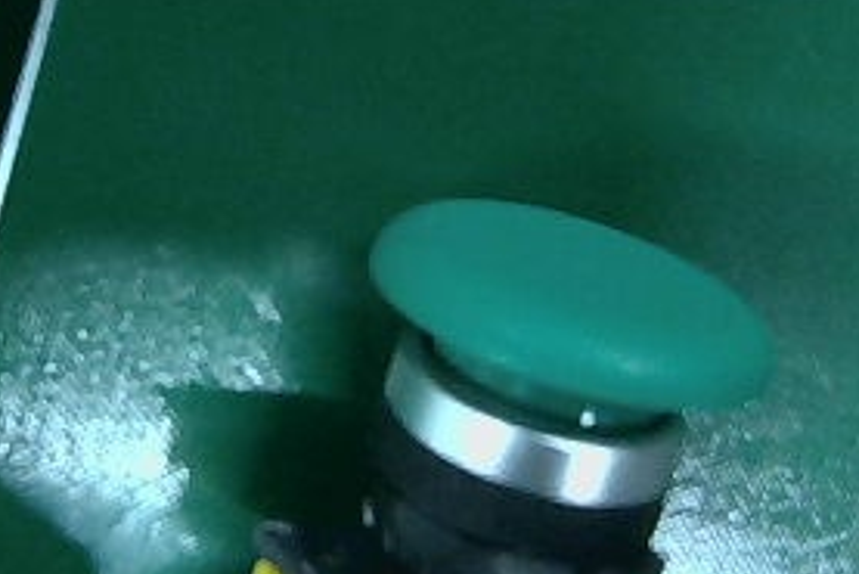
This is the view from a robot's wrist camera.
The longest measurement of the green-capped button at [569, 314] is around 3.9 cm.
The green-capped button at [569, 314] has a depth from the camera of 13.1 cm.
